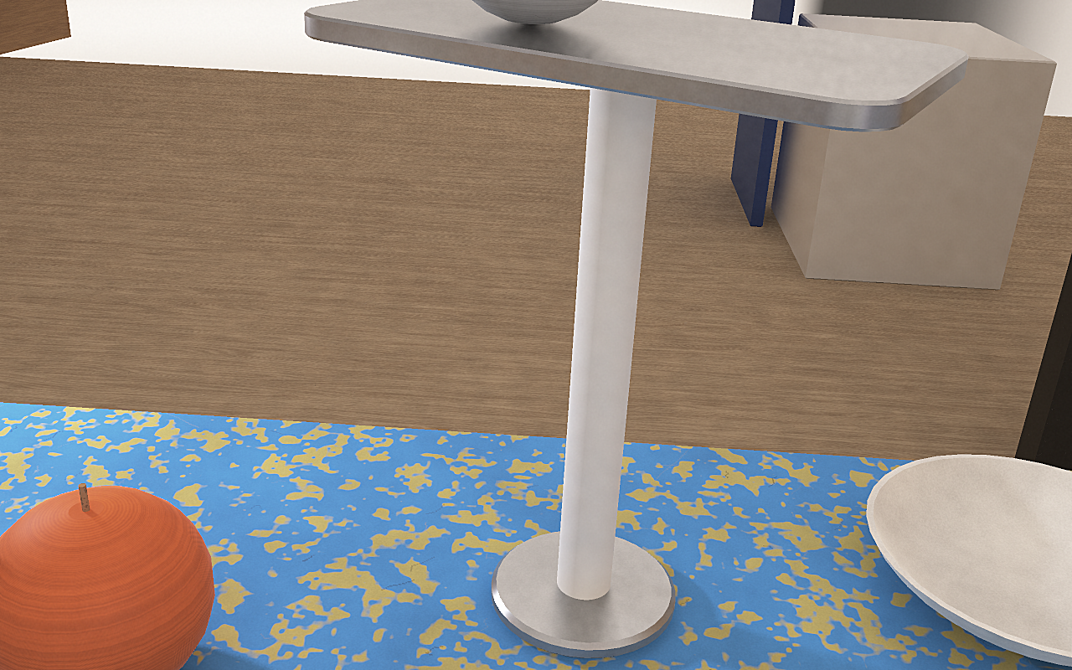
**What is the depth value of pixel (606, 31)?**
About 0.3m

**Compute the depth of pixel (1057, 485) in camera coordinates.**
About 0.5m

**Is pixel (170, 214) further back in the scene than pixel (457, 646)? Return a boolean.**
True

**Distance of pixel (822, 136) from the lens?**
About 2.7m

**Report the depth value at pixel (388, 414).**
About 2.0m

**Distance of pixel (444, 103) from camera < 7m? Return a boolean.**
True

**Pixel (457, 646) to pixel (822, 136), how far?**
About 2.4m

